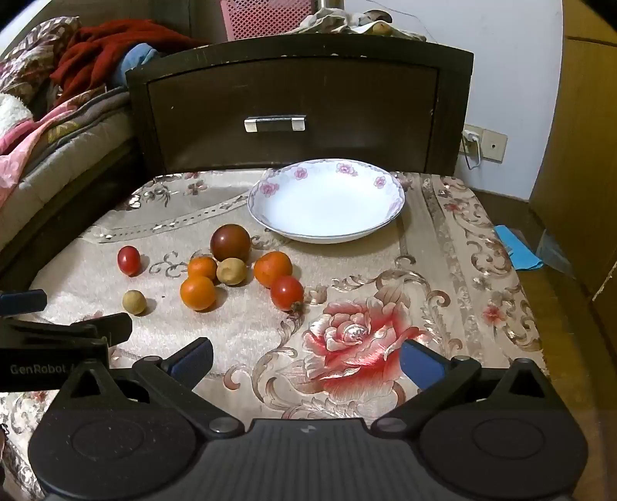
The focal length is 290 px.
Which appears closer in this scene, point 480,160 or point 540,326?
point 540,326

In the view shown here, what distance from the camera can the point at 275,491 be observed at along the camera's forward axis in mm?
36

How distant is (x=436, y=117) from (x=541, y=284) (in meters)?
0.62

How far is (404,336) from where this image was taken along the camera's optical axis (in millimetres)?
216

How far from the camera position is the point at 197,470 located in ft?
0.13

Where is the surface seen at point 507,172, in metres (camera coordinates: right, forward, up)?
(0.619, 0.703, 0.311)

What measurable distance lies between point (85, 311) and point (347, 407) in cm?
29.0

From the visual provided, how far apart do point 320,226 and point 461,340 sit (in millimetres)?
194

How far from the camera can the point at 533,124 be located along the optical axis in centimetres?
57.5

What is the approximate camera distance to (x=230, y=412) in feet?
0.60

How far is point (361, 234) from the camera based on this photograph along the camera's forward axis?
261mm

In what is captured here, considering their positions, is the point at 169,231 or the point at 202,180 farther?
the point at 202,180

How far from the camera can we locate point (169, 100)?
1.198 ft

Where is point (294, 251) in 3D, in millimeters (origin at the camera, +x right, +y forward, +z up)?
(-17, 302, 21)

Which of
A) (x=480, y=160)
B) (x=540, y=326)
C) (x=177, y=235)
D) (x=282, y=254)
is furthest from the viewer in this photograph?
(x=480, y=160)

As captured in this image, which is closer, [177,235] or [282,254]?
[282,254]

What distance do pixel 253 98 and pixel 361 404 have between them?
0.41 m

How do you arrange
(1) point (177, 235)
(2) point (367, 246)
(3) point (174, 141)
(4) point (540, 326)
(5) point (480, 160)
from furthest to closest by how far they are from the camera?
(5) point (480, 160) > (4) point (540, 326) > (3) point (174, 141) > (1) point (177, 235) > (2) point (367, 246)

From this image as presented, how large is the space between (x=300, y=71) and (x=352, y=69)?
0.07 metres

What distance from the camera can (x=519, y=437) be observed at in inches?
1.56

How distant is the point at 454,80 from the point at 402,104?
0.09m

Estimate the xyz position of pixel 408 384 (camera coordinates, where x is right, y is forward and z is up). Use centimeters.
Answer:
(7.1, 18.6, -8.1)

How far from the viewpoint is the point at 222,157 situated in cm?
43.2
